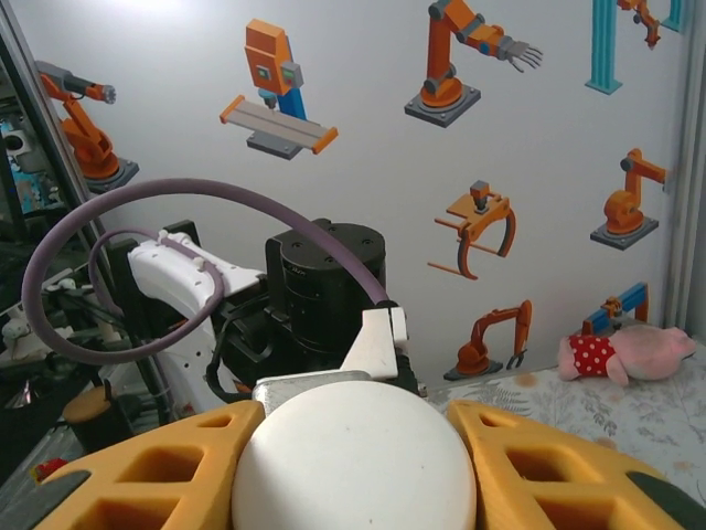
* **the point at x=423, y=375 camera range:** 90.2 centimetres
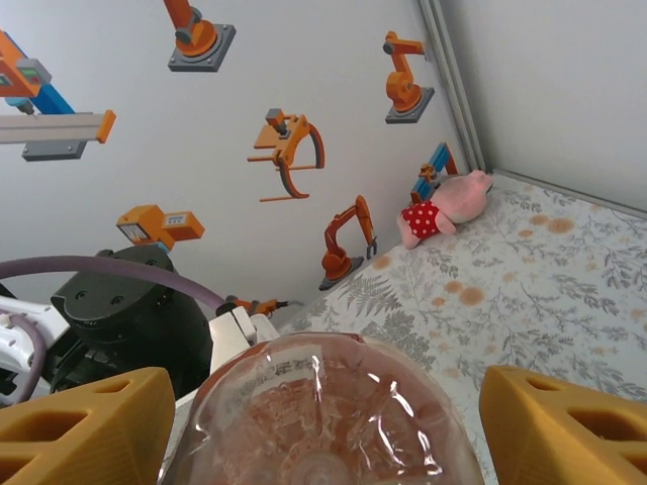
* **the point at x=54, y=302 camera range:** 22.0 centimetres
